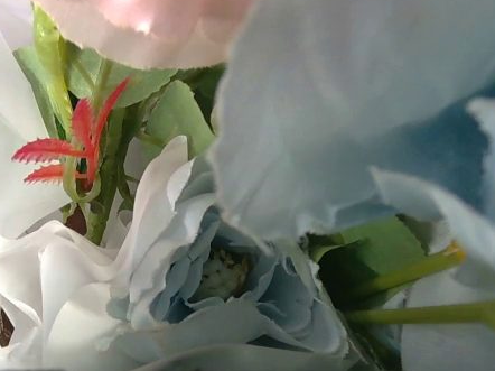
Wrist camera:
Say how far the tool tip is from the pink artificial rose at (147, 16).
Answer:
The gap is 11.2 cm.
